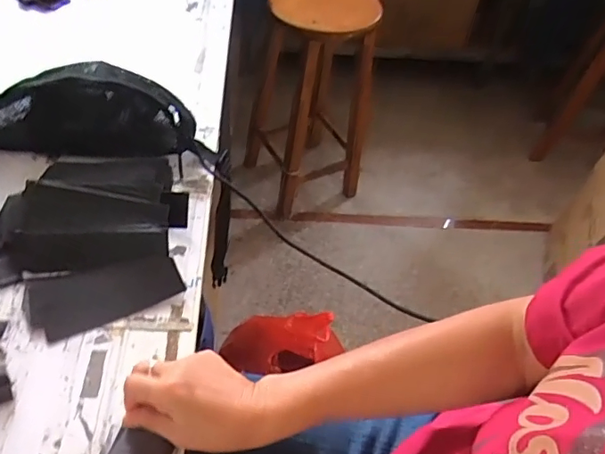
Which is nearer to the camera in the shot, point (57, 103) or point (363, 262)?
point (57, 103)

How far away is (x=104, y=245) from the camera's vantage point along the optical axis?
0.565 meters

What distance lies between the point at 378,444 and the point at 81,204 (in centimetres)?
41.0

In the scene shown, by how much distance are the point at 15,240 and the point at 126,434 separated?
0.258 meters

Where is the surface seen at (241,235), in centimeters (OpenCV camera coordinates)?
(-19.4, 3.0, 164.0)

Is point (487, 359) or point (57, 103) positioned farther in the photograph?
point (57, 103)

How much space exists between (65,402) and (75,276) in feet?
0.471

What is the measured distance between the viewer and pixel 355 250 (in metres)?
1.719

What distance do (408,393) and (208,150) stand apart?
0.435m

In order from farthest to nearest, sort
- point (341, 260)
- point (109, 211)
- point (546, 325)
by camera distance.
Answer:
point (341, 260), point (109, 211), point (546, 325)

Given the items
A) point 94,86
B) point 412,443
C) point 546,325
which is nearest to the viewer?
point 546,325

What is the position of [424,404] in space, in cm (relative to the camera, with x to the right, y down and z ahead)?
(10.0, 14.7, 42.9)

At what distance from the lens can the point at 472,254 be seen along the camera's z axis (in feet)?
5.776

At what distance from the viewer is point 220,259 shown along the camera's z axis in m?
0.860

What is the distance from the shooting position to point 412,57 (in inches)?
87.22

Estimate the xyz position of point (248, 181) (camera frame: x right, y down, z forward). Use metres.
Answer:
(-0.208, -0.170, 1.961)

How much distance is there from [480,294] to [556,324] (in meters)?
1.484

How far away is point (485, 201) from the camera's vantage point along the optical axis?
1.929 m

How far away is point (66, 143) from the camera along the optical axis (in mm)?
697

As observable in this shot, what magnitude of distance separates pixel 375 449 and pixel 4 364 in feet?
1.249

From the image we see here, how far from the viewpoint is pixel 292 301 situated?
1476mm

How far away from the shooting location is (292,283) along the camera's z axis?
4.919 feet

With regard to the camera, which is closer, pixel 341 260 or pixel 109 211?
pixel 109 211
